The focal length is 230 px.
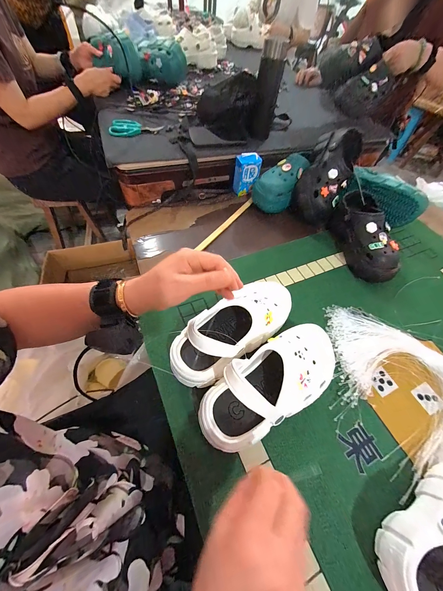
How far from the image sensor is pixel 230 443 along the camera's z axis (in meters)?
0.295

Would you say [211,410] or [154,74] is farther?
[154,74]

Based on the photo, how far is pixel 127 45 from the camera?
2.474 feet

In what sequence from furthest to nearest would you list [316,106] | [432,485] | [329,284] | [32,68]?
[316,106]
[32,68]
[329,284]
[432,485]

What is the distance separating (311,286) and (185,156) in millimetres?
479

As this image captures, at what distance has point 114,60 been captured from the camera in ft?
2.508

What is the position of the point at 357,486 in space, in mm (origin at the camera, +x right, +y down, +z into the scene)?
(197, 278, 332)

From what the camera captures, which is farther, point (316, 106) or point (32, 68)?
point (316, 106)

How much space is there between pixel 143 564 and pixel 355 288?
60.7cm

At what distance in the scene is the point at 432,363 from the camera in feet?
1.398

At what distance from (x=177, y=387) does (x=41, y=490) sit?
0.645 feet

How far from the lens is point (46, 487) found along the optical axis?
23.2cm

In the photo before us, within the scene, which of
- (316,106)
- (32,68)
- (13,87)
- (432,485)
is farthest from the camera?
(316,106)

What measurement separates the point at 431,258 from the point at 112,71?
1121 millimetres

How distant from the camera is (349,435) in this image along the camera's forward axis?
0.371m

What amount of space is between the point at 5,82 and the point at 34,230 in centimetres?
83.2

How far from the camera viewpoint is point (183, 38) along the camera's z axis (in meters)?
0.882

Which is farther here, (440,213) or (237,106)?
(440,213)

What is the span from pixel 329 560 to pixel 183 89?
1258 millimetres

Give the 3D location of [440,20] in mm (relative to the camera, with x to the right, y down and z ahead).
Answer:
(866, -1086, 904)

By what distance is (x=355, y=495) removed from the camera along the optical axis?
0.327 m

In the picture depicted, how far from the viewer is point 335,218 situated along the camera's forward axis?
59.3cm

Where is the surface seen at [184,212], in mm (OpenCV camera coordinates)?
(-107, -240, 660)
